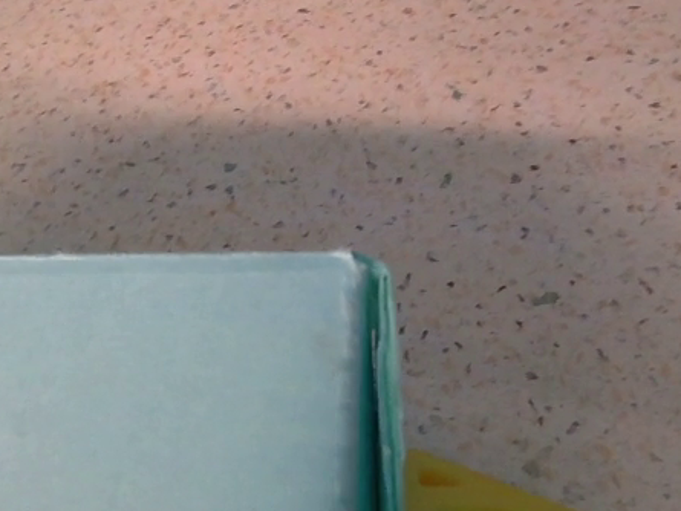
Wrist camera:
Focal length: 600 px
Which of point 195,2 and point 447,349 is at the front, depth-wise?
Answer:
Point 447,349.
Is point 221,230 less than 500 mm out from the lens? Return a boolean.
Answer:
True
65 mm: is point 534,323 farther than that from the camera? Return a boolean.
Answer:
True
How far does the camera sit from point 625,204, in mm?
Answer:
Approximately 166 mm.
